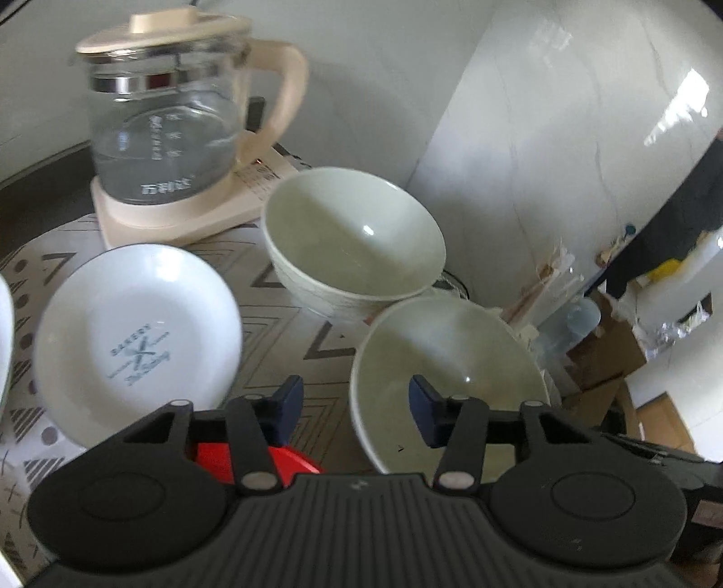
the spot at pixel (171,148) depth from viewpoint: 0.207 meters
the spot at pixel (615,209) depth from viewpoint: 0.576 meters
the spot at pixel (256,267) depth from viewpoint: 0.299 meters
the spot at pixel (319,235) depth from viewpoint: 0.327 meters
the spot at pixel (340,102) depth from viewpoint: 0.545 meters
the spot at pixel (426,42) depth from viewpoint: 0.528 meters
